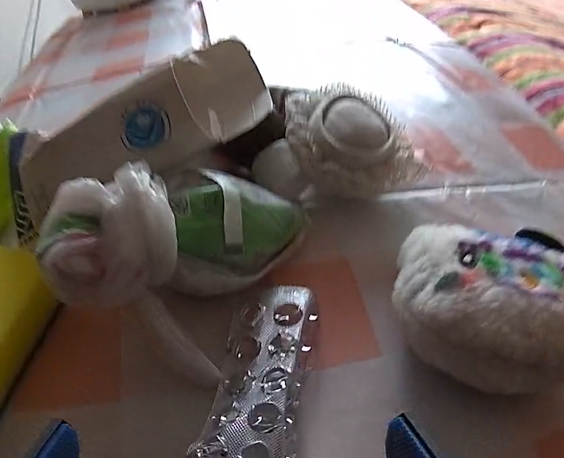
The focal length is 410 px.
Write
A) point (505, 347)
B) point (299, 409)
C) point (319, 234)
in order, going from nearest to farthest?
point (505, 347)
point (299, 409)
point (319, 234)

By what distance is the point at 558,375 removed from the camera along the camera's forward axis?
0.125 metres

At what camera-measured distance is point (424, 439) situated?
8.9cm

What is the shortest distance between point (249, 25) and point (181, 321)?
1.357 ft

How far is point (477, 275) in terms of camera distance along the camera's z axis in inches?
5.45

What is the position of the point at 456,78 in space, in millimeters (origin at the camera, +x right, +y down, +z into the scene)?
(173, -153, 365)

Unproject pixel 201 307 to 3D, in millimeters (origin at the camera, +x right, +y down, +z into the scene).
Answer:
(-37, 36, 184)

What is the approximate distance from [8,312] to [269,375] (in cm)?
11.8

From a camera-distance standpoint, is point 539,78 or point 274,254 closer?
point 274,254

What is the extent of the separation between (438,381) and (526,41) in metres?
0.554

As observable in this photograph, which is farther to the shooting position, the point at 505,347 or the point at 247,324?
the point at 247,324

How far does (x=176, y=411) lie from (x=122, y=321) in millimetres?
54

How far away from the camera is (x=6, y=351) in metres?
0.143

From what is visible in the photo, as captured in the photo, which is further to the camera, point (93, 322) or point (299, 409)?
point (93, 322)

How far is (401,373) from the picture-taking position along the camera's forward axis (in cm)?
16.1

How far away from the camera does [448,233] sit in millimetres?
163

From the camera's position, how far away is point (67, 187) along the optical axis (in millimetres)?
137

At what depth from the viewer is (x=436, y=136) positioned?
28.7cm

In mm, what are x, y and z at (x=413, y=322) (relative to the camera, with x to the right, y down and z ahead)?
(49, 33, 144)

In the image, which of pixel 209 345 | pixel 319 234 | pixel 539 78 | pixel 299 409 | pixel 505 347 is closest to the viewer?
pixel 505 347

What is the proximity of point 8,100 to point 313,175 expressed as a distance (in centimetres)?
38.5

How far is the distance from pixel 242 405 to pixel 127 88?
140 millimetres

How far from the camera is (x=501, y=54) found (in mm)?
458
